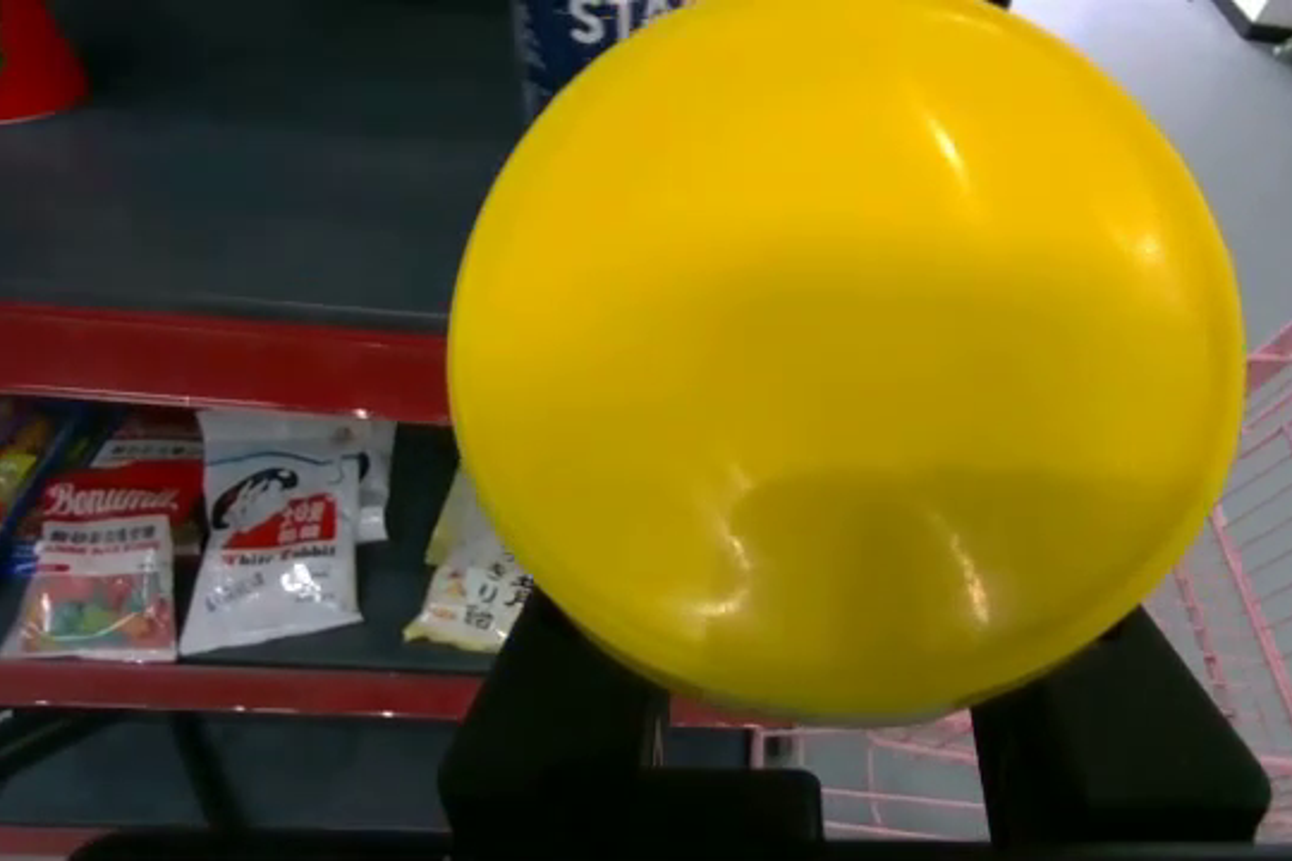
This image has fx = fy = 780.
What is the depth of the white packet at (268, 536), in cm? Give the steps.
Physical size ≈ 11.8 cm
Edge pixels: (209, 533), (352, 542)
Size in the image = sqrt((352 - 209)^2 + (542 - 533)^2) = 143 px
Distance = focal length * physical size / size in the image = 780 * 11.8 / 143 = 64.4 cm
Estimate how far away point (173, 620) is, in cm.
65.2
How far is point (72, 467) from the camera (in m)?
0.707
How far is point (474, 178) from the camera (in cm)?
40.4
